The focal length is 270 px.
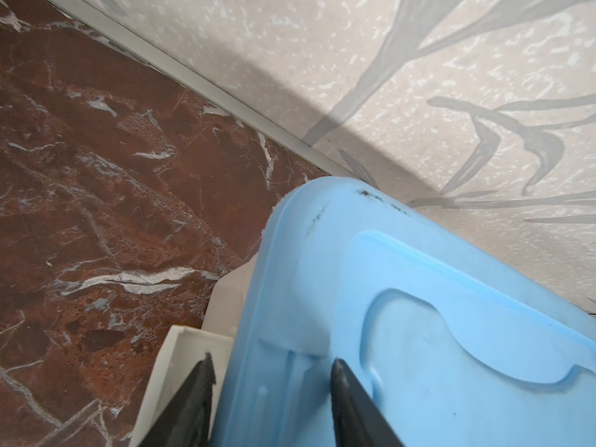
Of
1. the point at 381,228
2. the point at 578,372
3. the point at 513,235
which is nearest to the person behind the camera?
the point at 381,228

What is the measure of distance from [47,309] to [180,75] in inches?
9.42

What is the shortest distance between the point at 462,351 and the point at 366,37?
0.792 ft

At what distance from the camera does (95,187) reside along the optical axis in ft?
0.706

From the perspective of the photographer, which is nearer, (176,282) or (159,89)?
(176,282)

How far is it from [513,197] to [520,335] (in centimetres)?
29.2

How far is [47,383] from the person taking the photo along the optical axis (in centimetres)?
17.6

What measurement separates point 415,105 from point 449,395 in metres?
0.262

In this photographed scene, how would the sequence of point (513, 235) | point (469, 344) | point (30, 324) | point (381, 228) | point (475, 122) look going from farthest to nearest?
point (513, 235) → point (475, 122) → point (30, 324) → point (469, 344) → point (381, 228)

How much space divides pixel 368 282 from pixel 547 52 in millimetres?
258

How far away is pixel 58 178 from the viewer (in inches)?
7.94

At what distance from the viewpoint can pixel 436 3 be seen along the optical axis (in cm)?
22.1

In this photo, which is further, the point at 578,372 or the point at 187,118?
the point at 187,118

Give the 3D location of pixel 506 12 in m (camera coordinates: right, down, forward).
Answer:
(0.155, -0.149, 0.221)

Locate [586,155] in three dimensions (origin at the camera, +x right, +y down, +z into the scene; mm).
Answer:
(307, -68, 325)

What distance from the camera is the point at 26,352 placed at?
0.565 feet

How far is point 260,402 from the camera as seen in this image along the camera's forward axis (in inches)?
3.26

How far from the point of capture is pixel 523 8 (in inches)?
8.56

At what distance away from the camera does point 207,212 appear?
0.265m

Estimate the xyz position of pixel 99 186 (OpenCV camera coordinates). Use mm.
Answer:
(-171, -30, 217)

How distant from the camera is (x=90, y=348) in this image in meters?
0.193

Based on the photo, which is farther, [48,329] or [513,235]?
[513,235]

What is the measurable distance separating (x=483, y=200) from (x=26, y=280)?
532mm
